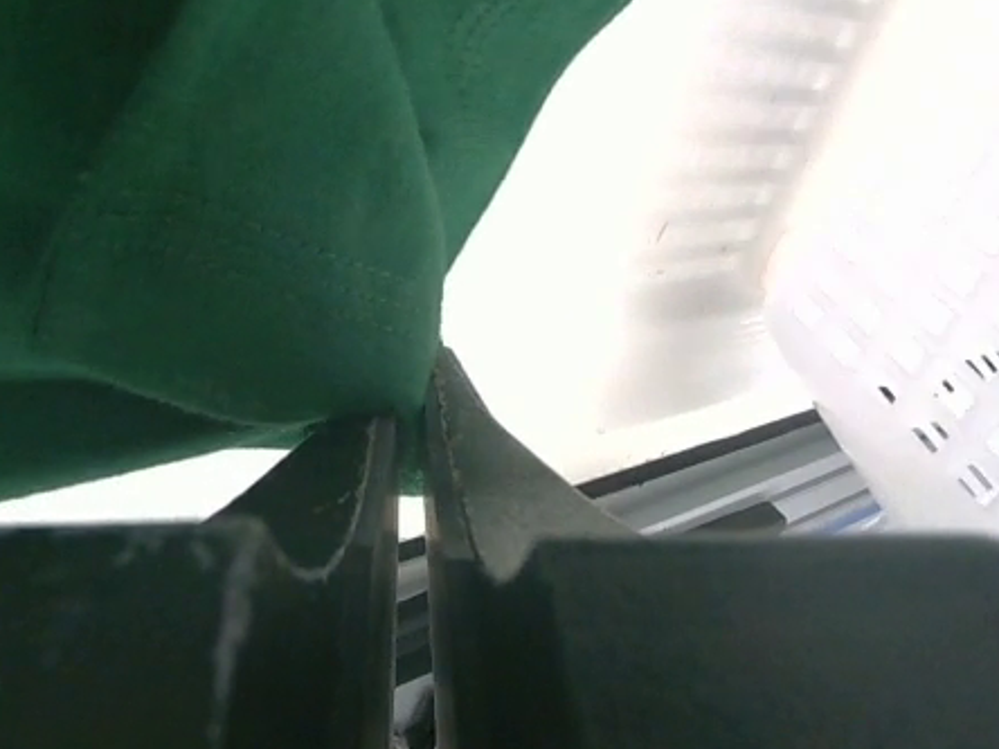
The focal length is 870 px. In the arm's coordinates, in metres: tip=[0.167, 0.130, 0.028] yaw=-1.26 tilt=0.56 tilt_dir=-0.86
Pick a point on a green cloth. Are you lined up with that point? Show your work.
Green cloth: pixel (34, 50)
Spot straight below the gripper: (361, 299)
Offset right in the image: about -0.043 m
Offset up in the image: about 0.061 m
Image right, in the arm's axes = (cos(yaw), sin(yaw)) = (cos(-1.26), sin(-1.26)) = (0.306, -0.952)
Image up, in the arm's axes = (-sin(yaw), cos(yaw)) = (0.952, 0.306)
Move = offset right * image right + offset up * image up = -0.043 * (0.306, -0.952) + 0.061 * (0.952, 0.306) = (0.045, 0.060) m
New position = tip + move = (0.167, 0.130) + (0.045, 0.060) = (0.212, 0.190) m
Length of the move = sqrt(0.045^2 + 0.060^2) = 0.075 m
Lined up (within 0.02 m)? 0.075 >= 0.02, so no
